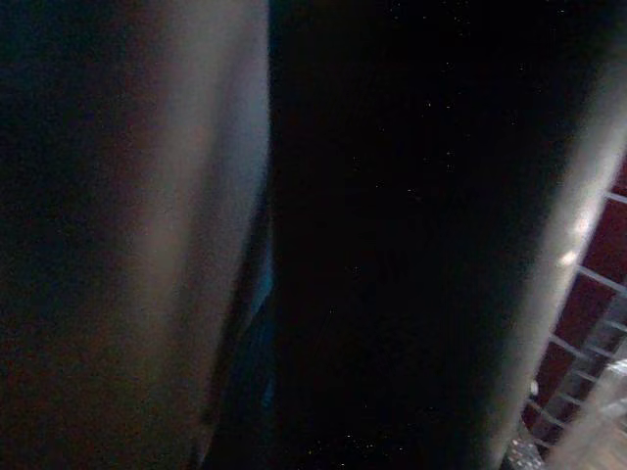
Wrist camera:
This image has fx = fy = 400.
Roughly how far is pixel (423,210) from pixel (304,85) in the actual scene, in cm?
I get 2.8 cm.

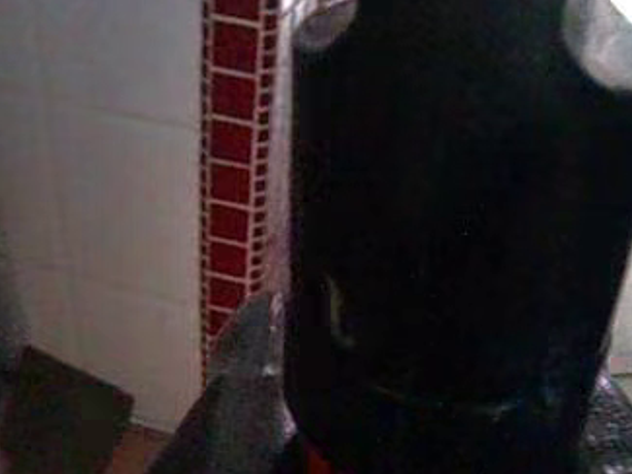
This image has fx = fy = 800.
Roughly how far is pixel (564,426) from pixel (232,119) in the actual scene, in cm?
I get 73.9 cm.

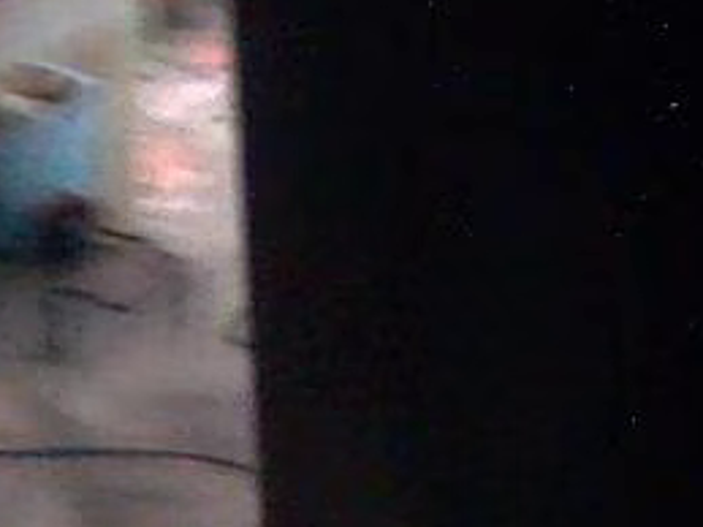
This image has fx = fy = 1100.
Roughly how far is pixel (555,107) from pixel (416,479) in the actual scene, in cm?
I get 2.7 cm.

